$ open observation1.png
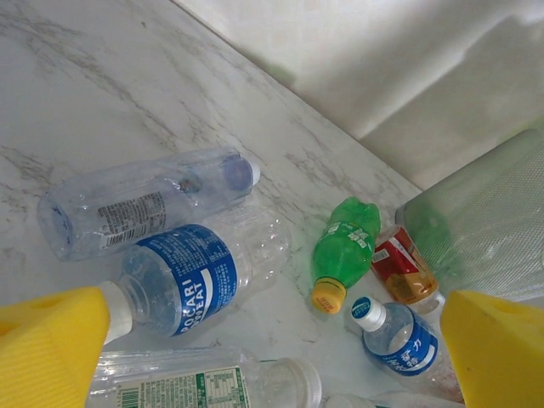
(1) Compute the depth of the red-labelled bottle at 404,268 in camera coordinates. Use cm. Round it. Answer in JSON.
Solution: {"answer_cm": 42}
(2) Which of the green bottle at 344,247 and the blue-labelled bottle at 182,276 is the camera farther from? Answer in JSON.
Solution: {"answer": "green bottle"}
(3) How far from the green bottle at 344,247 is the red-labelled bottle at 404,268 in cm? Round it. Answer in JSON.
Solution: {"answer_cm": 13}
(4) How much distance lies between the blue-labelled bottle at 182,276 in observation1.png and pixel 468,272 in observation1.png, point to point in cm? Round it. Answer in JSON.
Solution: {"answer_cm": 46}
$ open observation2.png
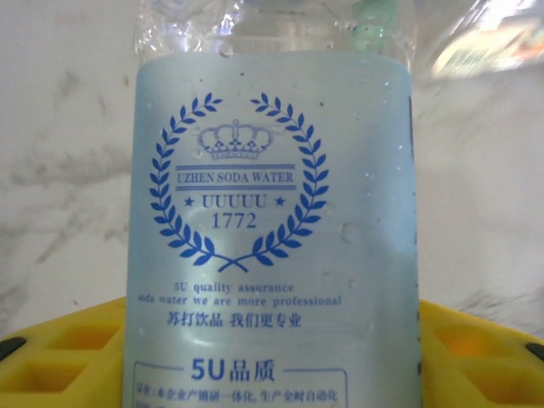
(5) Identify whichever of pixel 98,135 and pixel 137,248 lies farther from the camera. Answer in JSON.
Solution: {"answer": "pixel 98,135"}
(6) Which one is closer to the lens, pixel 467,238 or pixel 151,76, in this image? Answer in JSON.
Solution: {"answer": "pixel 151,76"}
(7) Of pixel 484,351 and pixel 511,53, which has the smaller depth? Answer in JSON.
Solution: {"answer": "pixel 484,351"}
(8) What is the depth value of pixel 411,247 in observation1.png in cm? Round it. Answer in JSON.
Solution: {"answer_cm": 43}
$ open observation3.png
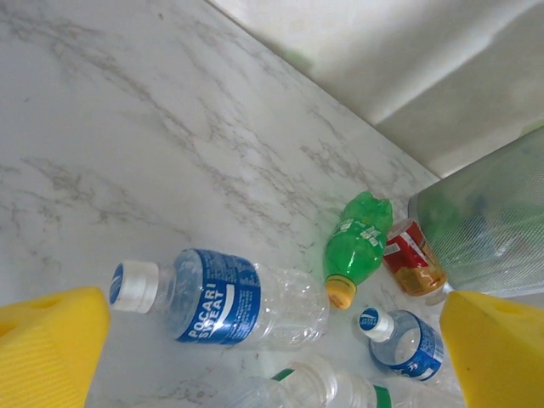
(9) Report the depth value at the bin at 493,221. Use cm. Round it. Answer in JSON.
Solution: {"answer_cm": 47}
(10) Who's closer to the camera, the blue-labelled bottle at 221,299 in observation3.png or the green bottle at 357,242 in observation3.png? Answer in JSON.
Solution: {"answer": "blue-labelled bottle"}
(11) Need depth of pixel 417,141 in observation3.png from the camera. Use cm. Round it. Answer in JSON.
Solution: {"answer_cm": 70}
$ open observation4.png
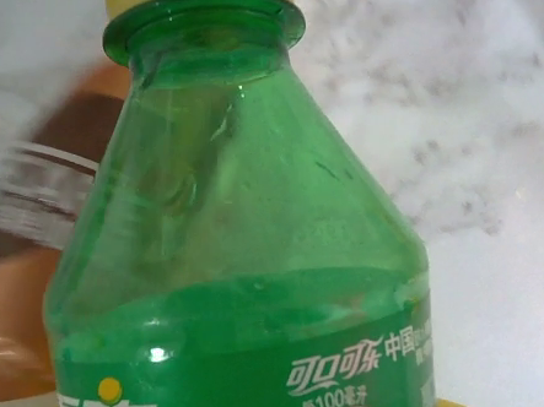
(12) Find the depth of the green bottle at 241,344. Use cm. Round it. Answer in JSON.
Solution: {"answer_cm": 5}
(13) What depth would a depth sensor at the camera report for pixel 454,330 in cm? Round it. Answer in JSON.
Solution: {"answer_cm": 15}
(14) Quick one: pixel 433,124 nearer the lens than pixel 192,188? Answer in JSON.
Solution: {"answer": false}
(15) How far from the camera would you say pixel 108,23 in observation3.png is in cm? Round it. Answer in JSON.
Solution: {"answer_cm": 32}
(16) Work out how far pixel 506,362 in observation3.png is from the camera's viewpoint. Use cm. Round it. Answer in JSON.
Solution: {"answer_cm": 7}
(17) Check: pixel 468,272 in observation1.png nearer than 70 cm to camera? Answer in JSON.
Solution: {"answer": true}
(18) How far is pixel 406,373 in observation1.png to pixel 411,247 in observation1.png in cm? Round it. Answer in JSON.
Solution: {"answer_cm": 16}
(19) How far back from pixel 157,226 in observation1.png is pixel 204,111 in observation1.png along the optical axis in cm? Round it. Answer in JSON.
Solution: {"answer_cm": 16}
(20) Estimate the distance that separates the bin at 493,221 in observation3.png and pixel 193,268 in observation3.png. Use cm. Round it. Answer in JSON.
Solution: {"answer_cm": 44}
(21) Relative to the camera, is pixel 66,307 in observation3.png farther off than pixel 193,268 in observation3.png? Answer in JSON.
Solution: {"answer": false}
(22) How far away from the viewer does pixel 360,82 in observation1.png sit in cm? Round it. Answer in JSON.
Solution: {"answer_cm": 57}
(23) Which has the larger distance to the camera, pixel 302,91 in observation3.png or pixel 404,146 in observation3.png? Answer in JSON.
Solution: {"answer": "pixel 404,146 in observation3.png"}
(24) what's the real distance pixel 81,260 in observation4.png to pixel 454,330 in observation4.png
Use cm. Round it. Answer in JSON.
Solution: {"answer_cm": 12}
